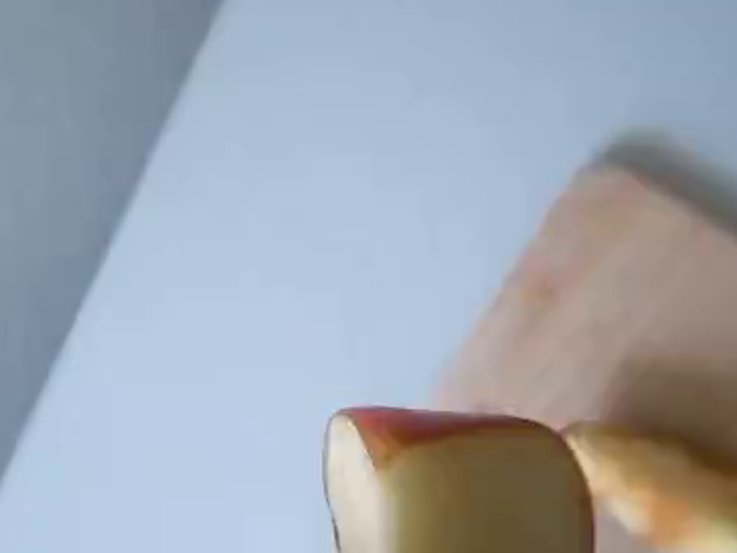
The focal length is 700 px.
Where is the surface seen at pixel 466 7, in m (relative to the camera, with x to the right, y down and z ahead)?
(0.035, -0.096, 0.270)

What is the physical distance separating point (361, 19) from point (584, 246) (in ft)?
0.434

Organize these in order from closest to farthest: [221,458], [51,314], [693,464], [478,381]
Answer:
[693,464]
[478,381]
[221,458]
[51,314]

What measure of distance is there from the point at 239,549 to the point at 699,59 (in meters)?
0.263

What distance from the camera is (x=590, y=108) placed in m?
0.244

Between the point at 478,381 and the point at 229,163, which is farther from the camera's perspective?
the point at 229,163

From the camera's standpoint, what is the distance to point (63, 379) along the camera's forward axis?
386mm

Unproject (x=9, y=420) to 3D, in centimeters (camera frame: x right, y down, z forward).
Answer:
(-22.1, 8.8, 41.9)

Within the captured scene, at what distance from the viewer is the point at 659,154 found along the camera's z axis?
231 mm

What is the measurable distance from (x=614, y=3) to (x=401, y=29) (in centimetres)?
7.9

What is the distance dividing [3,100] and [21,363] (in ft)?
0.503

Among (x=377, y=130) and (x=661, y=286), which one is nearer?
(x=661, y=286)

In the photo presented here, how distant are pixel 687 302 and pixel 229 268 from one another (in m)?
0.195

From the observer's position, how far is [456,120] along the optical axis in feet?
0.886

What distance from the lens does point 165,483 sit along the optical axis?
34.0 centimetres

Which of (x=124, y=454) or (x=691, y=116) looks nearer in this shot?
(x=691, y=116)

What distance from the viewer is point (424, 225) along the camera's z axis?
274 millimetres

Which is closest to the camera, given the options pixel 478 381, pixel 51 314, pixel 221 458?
pixel 478 381

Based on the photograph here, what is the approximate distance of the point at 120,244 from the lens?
363 mm

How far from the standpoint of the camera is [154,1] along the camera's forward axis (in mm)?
348

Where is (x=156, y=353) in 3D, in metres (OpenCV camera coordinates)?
(-0.106, 0.038, 0.347)

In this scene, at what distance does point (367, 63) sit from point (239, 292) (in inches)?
4.41

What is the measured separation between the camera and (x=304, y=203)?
0.305 meters
